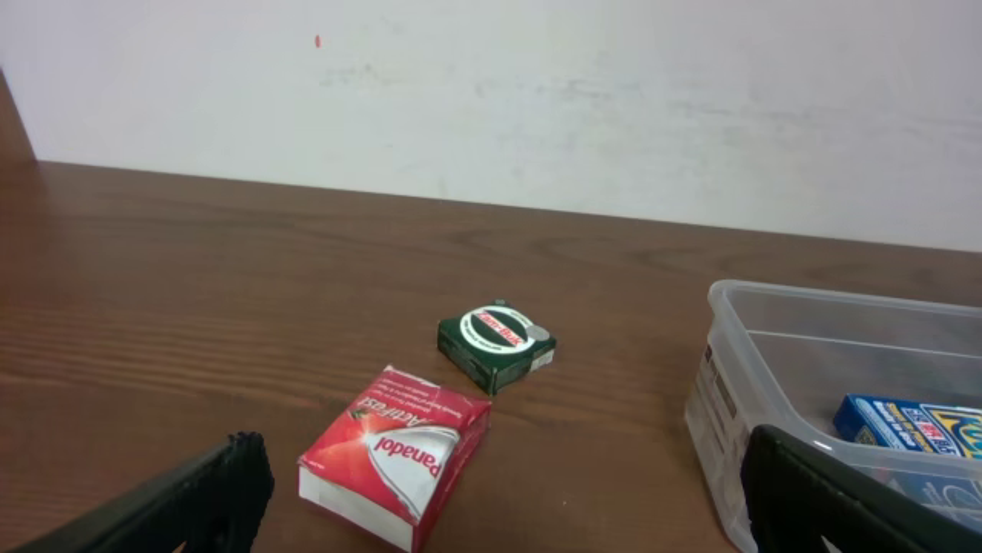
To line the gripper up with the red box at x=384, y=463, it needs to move 2.1 inches to the left.
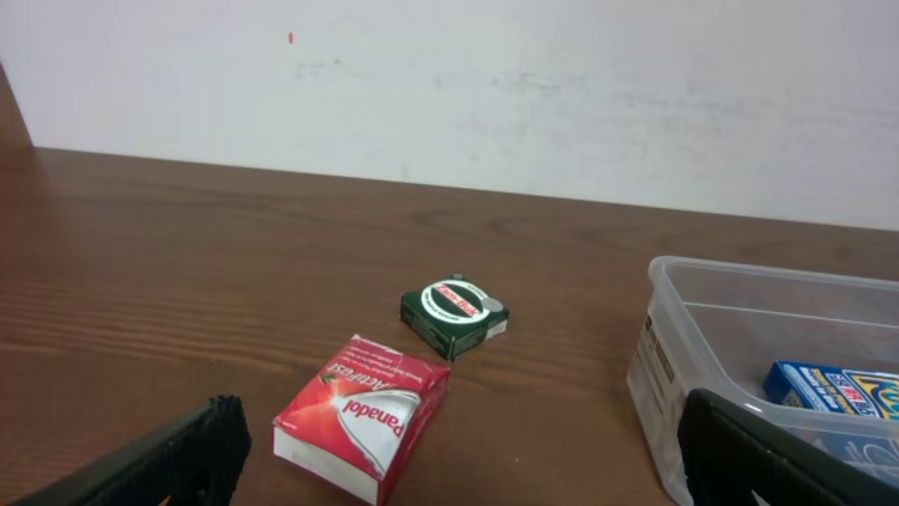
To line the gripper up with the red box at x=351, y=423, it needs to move 2.1 inches to the left.
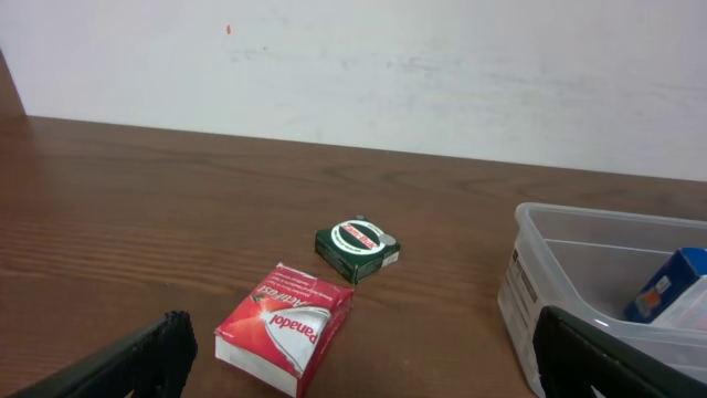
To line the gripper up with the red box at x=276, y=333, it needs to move 2.1 inches to the left.
